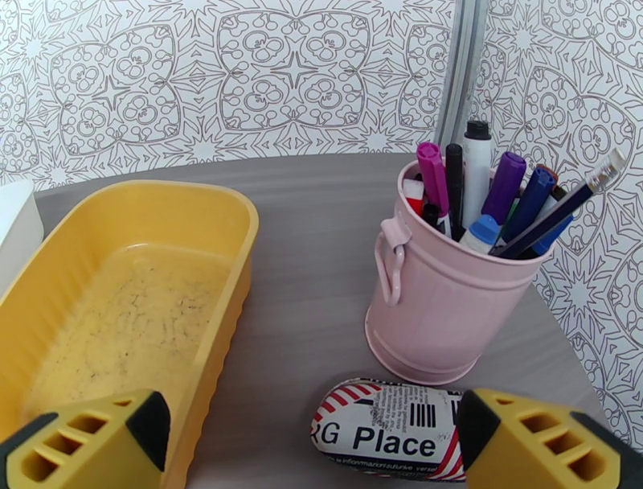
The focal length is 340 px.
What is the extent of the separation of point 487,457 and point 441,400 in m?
0.10

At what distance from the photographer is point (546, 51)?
256 millimetres

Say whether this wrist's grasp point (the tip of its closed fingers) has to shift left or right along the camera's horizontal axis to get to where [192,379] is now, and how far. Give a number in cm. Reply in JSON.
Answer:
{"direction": "left", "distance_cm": 5.7}

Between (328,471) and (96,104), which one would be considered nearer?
(328,471)

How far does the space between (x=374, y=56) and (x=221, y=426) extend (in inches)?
17.08

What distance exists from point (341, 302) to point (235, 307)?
8.9 centimetres

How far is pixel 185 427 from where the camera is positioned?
0.12 meters

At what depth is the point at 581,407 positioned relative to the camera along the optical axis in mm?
175

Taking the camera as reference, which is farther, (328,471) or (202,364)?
(328,471)

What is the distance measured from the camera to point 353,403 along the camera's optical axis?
0.533ft

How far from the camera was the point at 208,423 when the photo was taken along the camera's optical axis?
17.4 cm

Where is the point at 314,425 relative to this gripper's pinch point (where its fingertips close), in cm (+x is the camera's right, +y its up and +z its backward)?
(-0.5, -4.2, -6.6)

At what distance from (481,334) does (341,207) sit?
20.6 cm

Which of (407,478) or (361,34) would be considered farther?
(361,34)

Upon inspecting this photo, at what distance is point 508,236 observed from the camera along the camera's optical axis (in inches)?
5.84

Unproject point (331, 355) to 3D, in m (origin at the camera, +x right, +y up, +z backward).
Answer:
(0.008, -0.070, -0.217)

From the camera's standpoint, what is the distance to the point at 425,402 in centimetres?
16.3

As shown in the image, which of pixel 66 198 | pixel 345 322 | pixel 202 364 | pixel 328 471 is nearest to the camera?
pixel 202 364

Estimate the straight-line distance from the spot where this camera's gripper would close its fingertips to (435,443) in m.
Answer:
0.08

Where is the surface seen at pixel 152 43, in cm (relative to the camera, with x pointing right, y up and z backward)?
(-20.2, 24.6, -31.1)

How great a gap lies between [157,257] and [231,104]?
0.23 meters

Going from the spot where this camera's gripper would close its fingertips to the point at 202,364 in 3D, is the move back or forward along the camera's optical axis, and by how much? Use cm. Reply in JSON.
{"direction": "forward", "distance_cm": 4.6}

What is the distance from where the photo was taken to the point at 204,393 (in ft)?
0.49

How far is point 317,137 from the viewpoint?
446mm

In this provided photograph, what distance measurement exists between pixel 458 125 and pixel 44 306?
0.53 m

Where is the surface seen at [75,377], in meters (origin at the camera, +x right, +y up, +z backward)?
(-0.171, -0.091, -0.174)

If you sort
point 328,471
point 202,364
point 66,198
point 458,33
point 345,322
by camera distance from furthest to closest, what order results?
point 458,33, point 66,198, point 345,322, point 328,471, point 202,364
